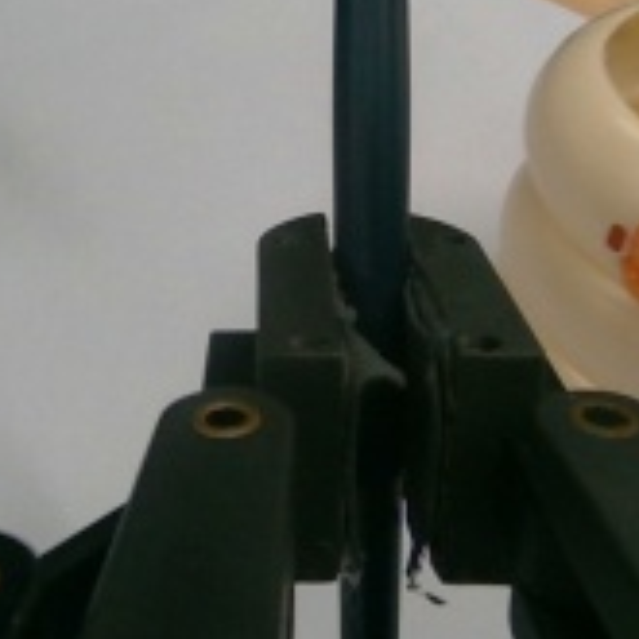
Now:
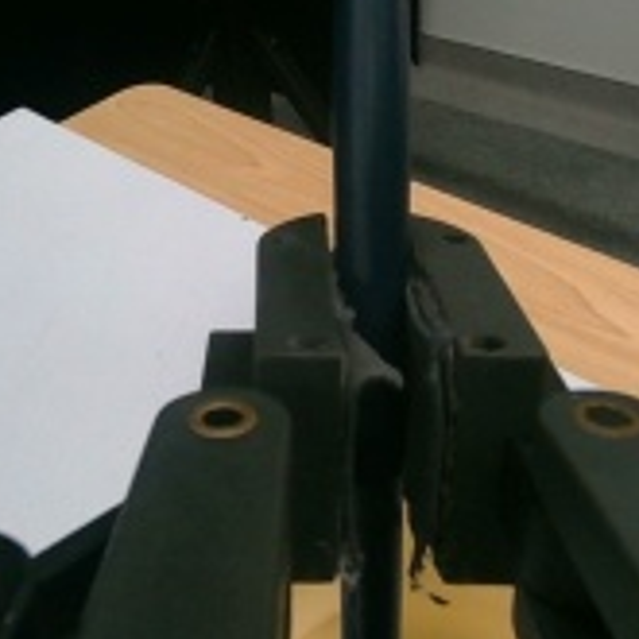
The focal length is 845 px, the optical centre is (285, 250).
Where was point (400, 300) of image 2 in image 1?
on the gripper
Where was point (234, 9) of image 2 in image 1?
out of view
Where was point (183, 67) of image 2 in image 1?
out of view
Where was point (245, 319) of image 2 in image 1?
[460, 31]
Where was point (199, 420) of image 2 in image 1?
on the gripper
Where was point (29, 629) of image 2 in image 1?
on the gripper
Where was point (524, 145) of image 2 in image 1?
out of view
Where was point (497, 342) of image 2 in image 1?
on the gripper
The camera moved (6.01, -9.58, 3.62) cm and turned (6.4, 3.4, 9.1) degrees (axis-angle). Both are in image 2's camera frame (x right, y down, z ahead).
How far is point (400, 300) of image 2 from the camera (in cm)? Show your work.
Same point in image 1: it moves with the camera, so can't triangulate
Depth by eye ~ 9.1 cm
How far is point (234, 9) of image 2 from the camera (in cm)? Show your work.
Same point in image 1: out of view, so can't triangulate
Depth by eye ~ 134.3 cm
